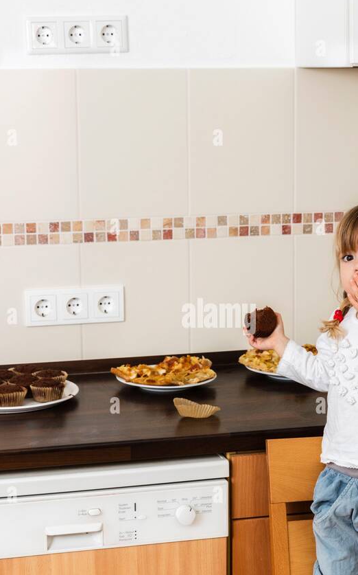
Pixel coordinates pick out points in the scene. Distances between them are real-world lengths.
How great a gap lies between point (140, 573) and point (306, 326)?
2.79 ft

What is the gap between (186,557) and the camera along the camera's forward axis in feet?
5.94

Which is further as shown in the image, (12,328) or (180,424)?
(12,328)

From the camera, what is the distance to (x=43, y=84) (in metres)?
2.22

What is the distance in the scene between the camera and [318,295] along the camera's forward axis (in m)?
2.42

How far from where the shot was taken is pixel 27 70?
2.22 metres

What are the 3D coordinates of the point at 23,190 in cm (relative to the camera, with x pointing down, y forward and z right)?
(-22, 224, -35)

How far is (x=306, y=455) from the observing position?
1.76 m

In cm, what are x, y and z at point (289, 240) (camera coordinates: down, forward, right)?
(-11, 239, 27)

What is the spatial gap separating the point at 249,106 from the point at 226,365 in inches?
24.2

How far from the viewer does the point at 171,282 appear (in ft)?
7.67

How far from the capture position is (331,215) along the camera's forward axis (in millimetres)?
2401

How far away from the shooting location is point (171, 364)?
2166mm

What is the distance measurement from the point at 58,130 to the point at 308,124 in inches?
23.2

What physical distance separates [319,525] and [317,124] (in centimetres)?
105

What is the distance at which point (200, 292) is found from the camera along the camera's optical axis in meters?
2.36

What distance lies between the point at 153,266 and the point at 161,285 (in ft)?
0.16

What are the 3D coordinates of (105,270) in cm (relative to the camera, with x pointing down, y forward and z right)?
(-4, 230, -17)

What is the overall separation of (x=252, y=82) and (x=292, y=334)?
1.99ft

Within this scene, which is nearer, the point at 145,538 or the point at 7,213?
the point at 145,538

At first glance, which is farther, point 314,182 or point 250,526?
point 314,182
